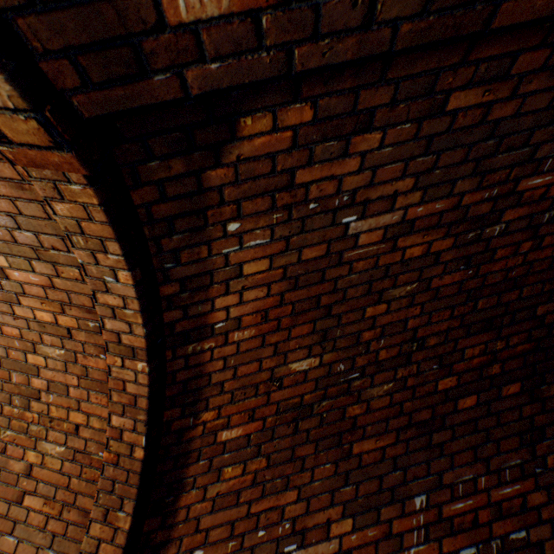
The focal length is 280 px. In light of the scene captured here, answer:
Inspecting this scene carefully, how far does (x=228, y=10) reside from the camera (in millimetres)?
745

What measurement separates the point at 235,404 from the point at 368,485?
1066 millimetres

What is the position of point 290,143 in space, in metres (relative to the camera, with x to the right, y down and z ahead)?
(0.06, -0.59, 1.22)

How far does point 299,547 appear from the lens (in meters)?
1.82

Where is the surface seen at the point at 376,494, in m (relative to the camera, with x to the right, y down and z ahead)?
(0.68, 1.49, 1.89)

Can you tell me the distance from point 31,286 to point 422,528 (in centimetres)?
289

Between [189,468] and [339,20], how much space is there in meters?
2.49

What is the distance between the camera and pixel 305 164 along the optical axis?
4.27ft

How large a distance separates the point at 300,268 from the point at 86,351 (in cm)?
146

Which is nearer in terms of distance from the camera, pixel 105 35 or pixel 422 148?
pixel 105 35

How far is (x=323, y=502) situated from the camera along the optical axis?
6.18 ft

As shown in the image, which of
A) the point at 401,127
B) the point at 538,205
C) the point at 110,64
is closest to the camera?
the point at 110,64

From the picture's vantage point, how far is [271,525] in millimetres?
1853

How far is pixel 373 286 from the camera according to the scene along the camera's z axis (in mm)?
1813

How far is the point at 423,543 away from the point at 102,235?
2627 millimetres

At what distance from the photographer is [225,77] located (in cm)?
89

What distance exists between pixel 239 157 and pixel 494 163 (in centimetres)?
140

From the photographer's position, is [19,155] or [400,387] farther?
[400,387]

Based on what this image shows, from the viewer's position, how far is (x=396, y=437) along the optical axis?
197cm

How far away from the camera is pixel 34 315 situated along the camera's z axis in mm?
1736

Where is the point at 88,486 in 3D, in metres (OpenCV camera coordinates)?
(-1.30, 1.45, 1.91)

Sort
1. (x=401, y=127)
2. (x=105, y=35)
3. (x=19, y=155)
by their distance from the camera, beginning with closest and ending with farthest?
1. (x=105, y=35)
2. (x=19, y=155)
3. (x=401, y=127)

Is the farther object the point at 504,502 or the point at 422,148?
the point at 504,502
